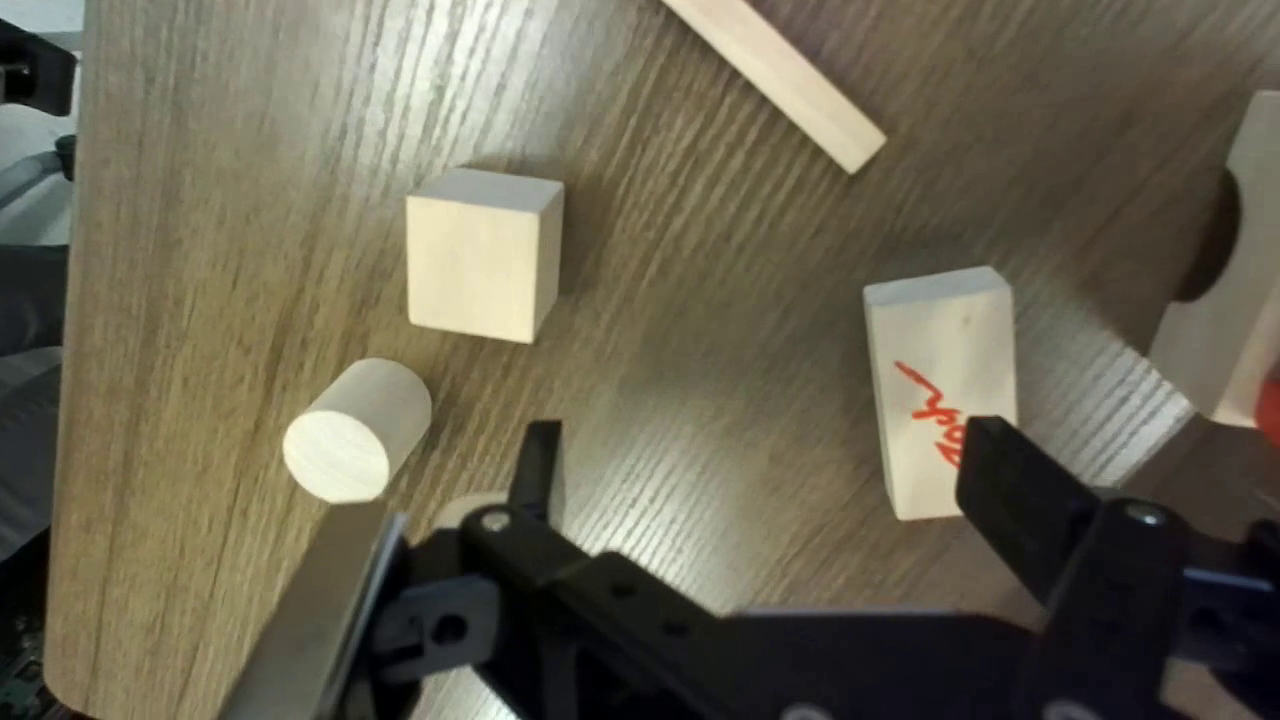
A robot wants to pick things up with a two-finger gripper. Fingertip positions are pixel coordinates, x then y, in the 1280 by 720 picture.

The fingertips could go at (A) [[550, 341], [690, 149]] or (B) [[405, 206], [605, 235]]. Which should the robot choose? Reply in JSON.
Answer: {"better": "B", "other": "slips"}

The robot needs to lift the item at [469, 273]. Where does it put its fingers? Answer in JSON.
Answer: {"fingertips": [[400, 223], [608, 259]]}

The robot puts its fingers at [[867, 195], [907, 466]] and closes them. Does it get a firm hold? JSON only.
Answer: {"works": false, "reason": "finger_hits_object"}

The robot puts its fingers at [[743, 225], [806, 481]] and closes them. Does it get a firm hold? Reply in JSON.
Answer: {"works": false, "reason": "misses"}

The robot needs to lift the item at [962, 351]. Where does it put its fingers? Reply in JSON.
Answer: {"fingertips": [[830, 403], [1050, 372]]}

